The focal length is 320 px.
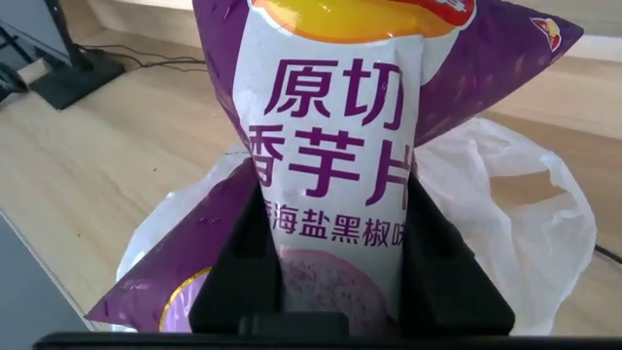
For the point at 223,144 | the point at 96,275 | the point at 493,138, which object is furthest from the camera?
the point at 223,144

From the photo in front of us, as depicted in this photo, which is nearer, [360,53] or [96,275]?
[360,53]

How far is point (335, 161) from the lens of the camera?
2.72 inches

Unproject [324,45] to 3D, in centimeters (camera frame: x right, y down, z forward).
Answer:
(0.3, -2.9, 7.2)

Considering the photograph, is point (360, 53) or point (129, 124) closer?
point (360, 53)

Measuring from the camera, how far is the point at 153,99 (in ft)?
2.115

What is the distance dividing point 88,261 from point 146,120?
285 millimetres

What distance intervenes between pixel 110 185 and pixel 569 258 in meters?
0.578

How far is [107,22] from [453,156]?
105.1 cm

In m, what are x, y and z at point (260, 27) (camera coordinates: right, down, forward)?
(-0.013, -0.037, 0.081)

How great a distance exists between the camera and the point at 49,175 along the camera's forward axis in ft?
1.799

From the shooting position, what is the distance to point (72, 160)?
1.846 feet

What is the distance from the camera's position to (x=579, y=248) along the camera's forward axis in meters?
0.246

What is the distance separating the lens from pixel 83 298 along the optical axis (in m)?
0.382

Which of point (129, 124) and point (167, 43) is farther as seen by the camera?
point (167, 43)

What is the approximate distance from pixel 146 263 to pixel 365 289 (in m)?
0.085

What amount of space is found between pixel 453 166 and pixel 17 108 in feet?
3.022

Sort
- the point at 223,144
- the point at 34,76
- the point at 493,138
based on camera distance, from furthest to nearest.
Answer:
the point at 34,76, the point at 223,144, the point at 493,138

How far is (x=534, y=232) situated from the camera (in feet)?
0.910

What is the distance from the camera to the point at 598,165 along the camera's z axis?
1.219 feet

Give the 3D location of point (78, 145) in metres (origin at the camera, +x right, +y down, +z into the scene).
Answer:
(-0.433, -0.052, 0.590)

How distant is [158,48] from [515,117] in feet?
2.595

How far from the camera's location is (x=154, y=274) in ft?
0.369
